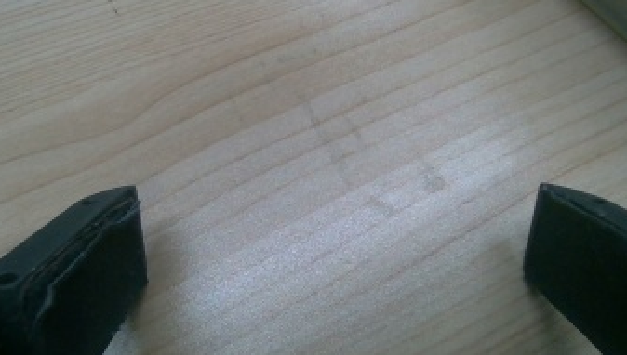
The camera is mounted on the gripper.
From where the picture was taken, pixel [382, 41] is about 0.129 meters away.
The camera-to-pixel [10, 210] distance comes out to 0.104 meters.
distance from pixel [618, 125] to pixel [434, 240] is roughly 0.067 meters
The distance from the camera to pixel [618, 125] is 0.120 meters.
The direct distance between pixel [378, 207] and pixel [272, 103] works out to 0.043 meters.
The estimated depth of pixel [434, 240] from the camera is 0.105 meters.
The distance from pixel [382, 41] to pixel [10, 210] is 0.118 meters.
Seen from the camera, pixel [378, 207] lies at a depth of 0.107 meters.
